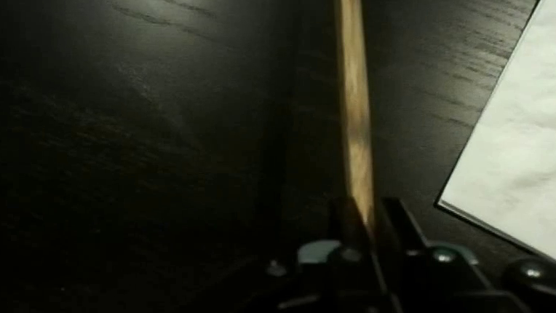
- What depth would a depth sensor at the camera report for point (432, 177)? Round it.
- 10 inches
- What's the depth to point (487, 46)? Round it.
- 11 inches
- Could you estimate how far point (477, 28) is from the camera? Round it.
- 11 inches
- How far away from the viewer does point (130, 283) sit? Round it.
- 10 inches
